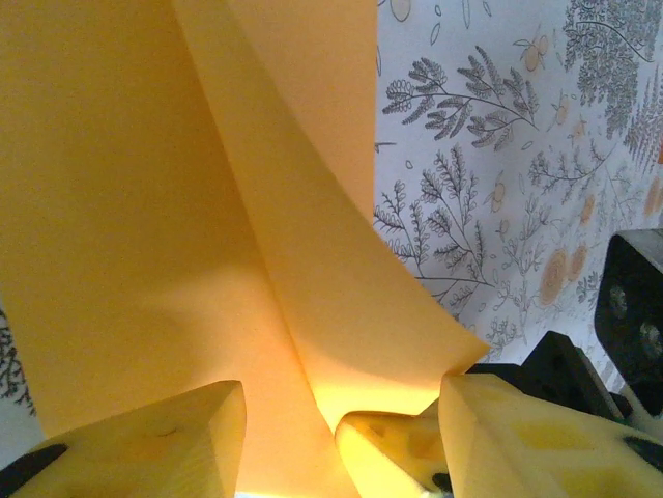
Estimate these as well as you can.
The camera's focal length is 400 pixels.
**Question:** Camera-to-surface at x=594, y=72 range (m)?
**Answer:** 0.226 m.

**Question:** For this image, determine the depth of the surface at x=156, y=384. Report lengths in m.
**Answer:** 0.097 m.

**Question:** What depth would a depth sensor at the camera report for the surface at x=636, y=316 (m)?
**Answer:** 0.119 m.

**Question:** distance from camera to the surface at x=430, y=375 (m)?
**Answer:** 0.104 m.

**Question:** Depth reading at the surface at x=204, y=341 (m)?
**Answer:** 0.103 m.

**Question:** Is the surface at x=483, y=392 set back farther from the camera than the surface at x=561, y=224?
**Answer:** No.

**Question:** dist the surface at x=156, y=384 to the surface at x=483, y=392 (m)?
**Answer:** 0.074 m.

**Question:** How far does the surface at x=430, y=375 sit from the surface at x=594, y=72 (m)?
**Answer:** 0.218 m.

